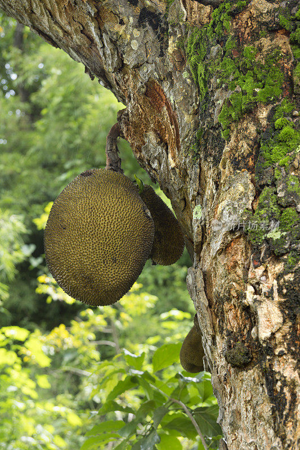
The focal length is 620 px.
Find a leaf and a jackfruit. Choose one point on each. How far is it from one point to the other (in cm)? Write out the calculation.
Leaf: at (105, 427), depth: about 164.9 cm
Jackfruit: at (98, 237), depth: about 157.4 cm
Gap in the image plane: about 50.6 cm
Depth gap = 164.9 - 157.4 = 7.5 cm
Distance = sqrt(gap in the image plane^2 + depth gap^2) = sqrt(50.6^2 + 7.5^2) = 51.2 cm
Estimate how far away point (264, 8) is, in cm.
130.3
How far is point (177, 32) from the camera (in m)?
1.415
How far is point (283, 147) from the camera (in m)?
1.194
